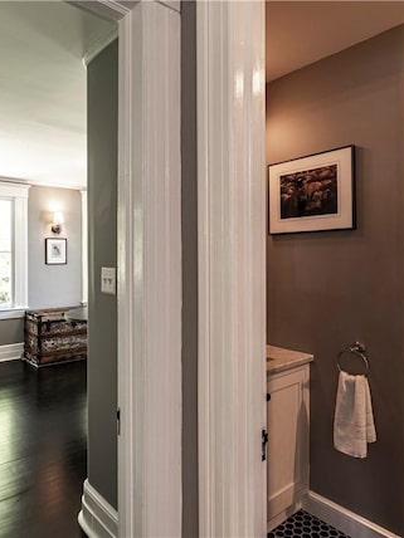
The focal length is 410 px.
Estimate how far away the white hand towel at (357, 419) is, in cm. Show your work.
Edges: (355, 374), (355, 458)
True size: about 39.1 cm
Size in pixels = 458 - 374 = 84 px
Distance from the camera = focal length * true size / size in pixels = 410 * 39.1 / 84 = 190.8 cm
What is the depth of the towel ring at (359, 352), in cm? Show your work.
Edges: (339, 352), (368, 373)
True size: about 17.3 cm
Size in pixels = sqrt((368 - 339)^2 + (373 - 352)^2) = 36 px
Distance from the camera = focal length * true size / size in pixels = 410 * 17.3 / 36 = 197.0 cm
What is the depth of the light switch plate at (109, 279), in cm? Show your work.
Edges: (108, 267), (108, 294)
True size: about 11.2 cm
Size in pixels = 294 - 267 = 27 px
Distance from the camera = focal length * true size / size in pixels = 410 * 11.2 / 27 = 170.1 cm
